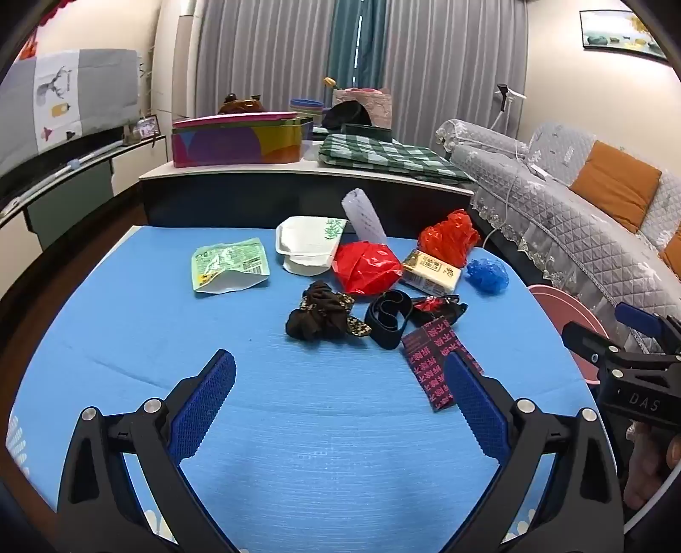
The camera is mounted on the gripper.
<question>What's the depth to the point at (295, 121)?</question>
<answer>36.5 centimetres</answer>
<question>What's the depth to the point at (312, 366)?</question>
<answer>22.0 centimetres</answer>
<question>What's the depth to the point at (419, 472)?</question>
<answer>14.6 centimetres</answer>
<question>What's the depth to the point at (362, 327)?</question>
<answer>23.6 centimetres</answer>
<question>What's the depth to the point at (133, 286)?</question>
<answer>26.6 centimetres</answer>
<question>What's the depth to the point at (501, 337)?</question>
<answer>26.1 centimetres</answer>
